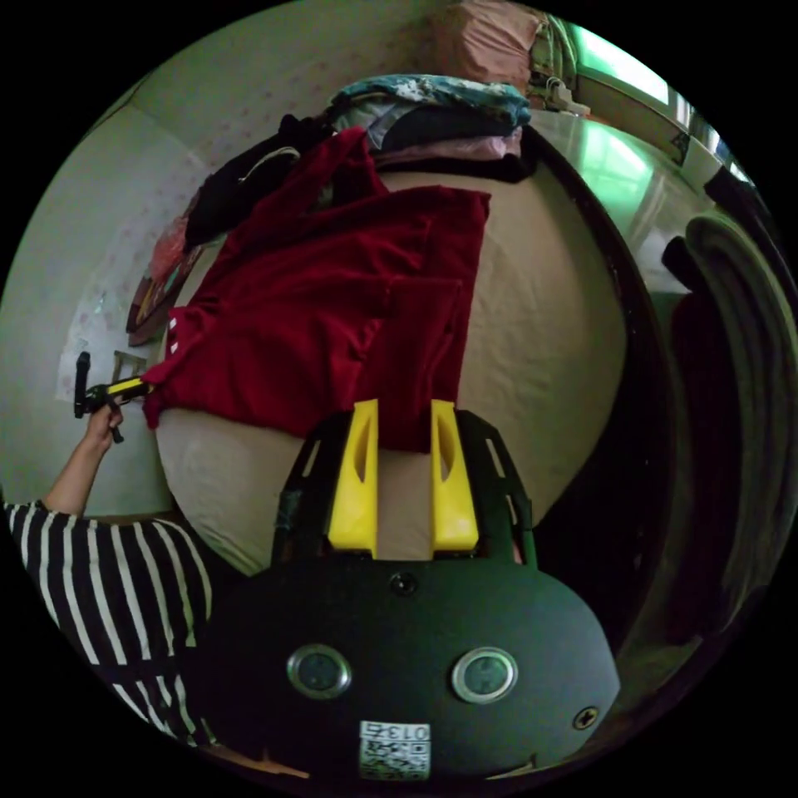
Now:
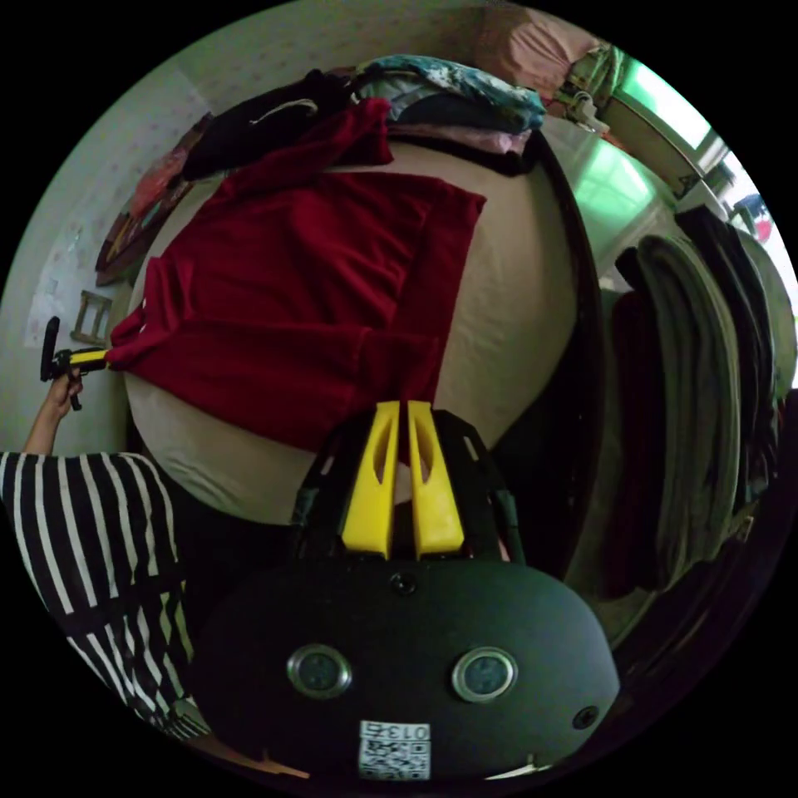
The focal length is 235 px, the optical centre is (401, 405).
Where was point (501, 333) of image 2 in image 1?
[546, 374]
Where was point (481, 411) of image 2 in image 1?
[532, 473]
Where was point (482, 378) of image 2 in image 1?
[530, 434]
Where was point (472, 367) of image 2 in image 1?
[516, 422]
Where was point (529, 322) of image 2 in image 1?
[576, 353]
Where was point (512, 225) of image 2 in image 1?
[533, 238]
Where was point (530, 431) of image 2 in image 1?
[591, 485]
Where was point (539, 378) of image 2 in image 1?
[597, 420]
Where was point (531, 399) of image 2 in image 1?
[589, 448]
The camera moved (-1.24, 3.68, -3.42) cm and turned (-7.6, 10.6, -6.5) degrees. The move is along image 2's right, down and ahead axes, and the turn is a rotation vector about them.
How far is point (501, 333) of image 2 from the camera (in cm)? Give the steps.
Match in image 1: (546, 374)
Lens distortion: too large to triangulate
Estimated depth ≈ 23.5 cm
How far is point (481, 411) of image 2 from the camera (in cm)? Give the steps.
Match in image 1: (532, 473)
Lens distortion: too large to triangulate
Estimated depth ≈ 23.5 cm
